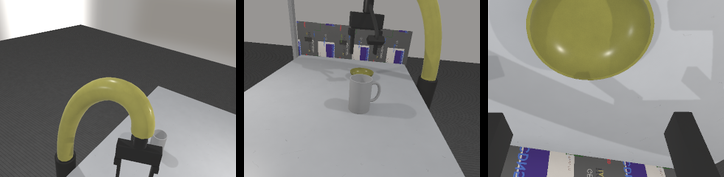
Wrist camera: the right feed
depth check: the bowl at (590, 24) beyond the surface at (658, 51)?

No.

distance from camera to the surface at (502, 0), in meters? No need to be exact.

0.17

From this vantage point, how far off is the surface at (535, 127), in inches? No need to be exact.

13

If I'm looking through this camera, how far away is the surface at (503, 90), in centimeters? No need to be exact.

26

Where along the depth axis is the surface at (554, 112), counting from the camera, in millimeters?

302

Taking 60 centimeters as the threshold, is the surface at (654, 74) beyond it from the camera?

No.

